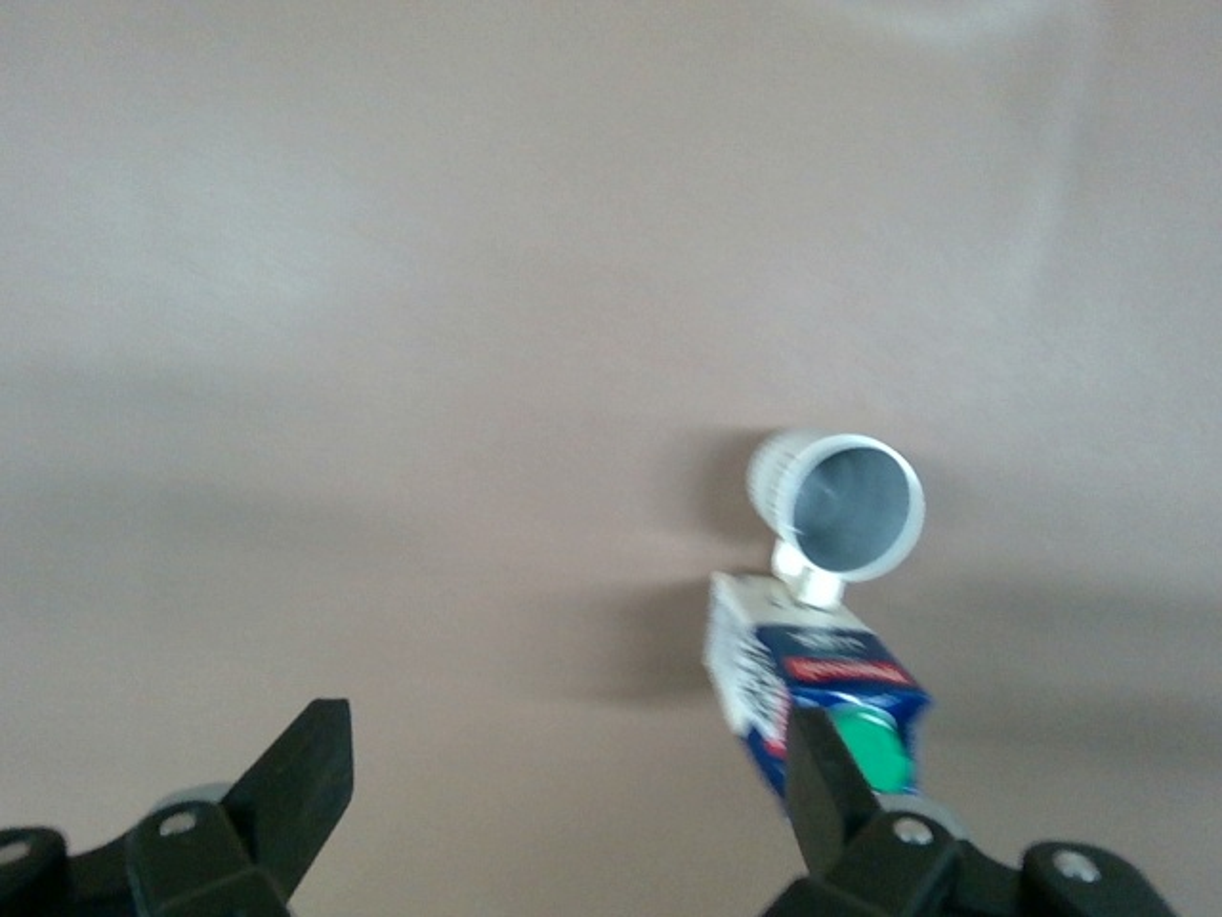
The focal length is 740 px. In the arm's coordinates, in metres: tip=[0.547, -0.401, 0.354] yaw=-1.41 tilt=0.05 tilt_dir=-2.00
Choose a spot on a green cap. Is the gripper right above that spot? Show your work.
Green cap: at (867, 730)
Spot straight below the gripper: (581, 497)
Error right in the picture ≈ 0.130 m
Error up in the picture ≈ -0.081 m
Picture right, in the arm's axes = (cos(yaw), sin(yaw)) = (cos(-1.41), sin(-1.41)) = (0.160, -0.987)
Picture up, in the arm's axes = (-sin(yaw), cos(yaw)) = (0.987, 0.160)
Move = error right * picture right + error up * picture up = 0.130 * (0.160, -0.987) + (-0.081) * (0.987, 0.160) = (-0.059, -0.141) m
New position = tip + move = (0.547, -0.401) + (-0.059, -0.141) = (0.488, -0.542) m
Length of the move = sqrt((-0.059)^2 + (-0.141)^2) = 0.153 m
Lined up (within 0.02 m)? 0.153 >= 0.02, so no
